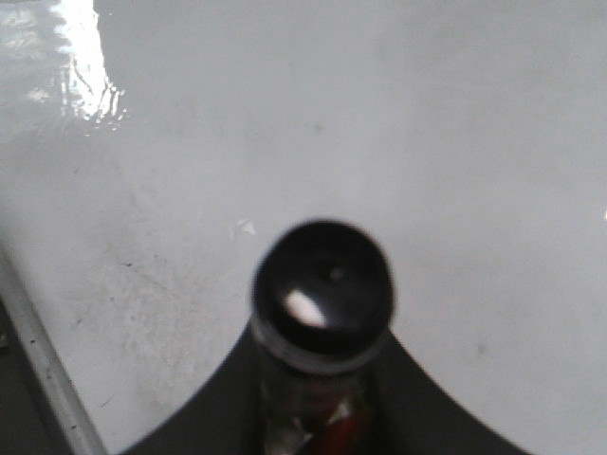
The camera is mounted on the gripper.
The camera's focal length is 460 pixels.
I want the one farther from the camera, point 346,267 or point 70,290.
point 70,290
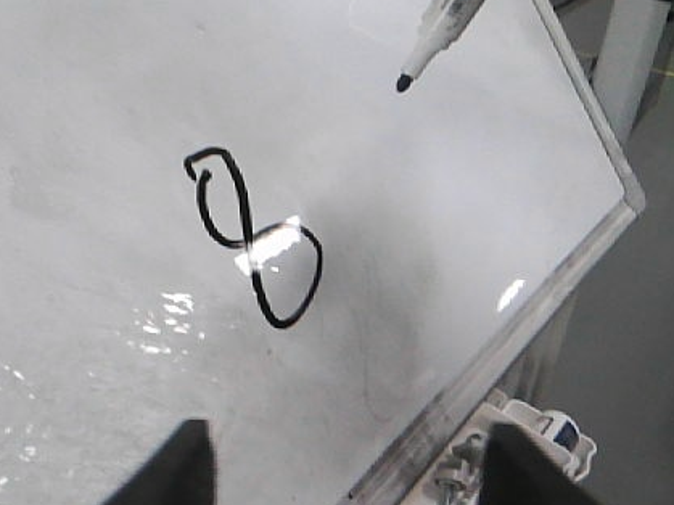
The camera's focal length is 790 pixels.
I want the one farther from the camera, point 484,394 or point 89,412.
point 484,394
